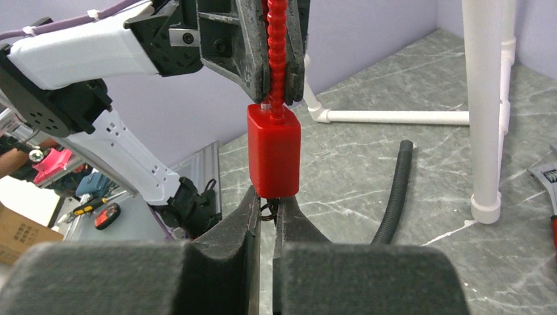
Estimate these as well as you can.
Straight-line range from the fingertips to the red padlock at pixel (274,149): 0.05 metres.
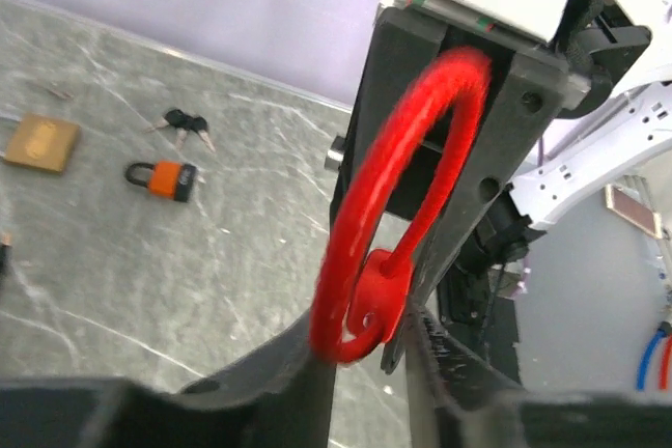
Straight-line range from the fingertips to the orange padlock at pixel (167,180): 0.44 metres.
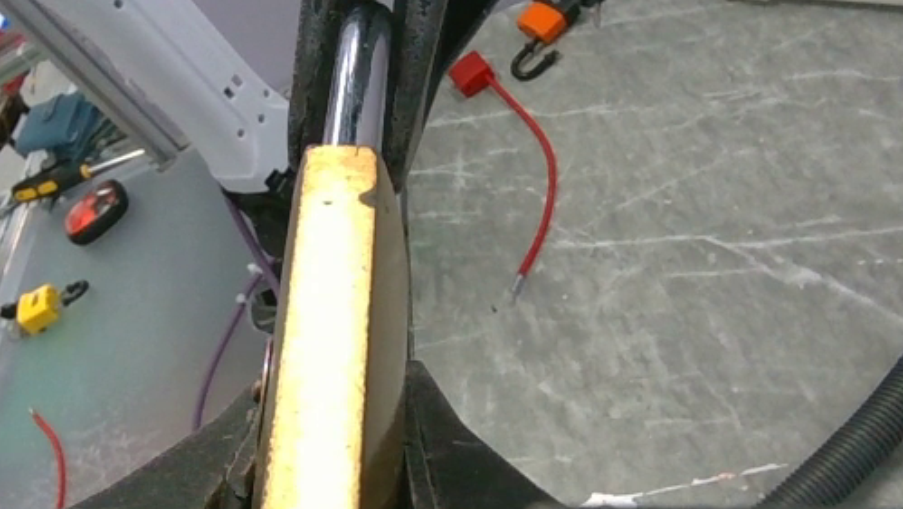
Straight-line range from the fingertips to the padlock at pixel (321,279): 0.06 metres.
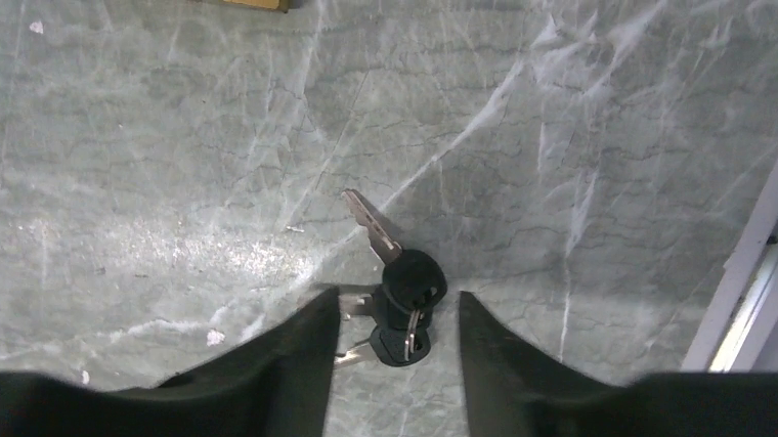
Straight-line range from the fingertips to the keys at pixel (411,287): 0.02 metres.
